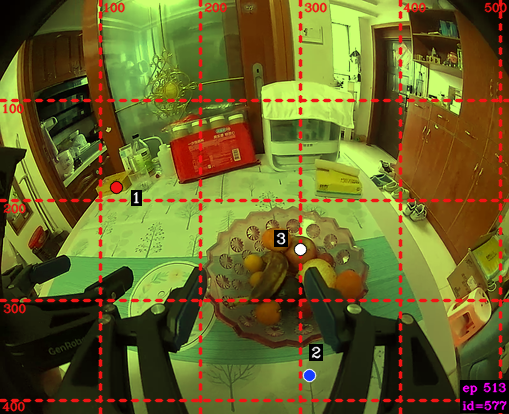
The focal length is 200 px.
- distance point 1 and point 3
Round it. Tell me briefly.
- 78 centimetres or so.
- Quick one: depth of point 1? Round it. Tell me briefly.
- 67 centimetres or so.
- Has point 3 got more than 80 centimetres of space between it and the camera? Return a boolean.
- False
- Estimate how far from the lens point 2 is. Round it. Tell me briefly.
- Around 22 centimetres.
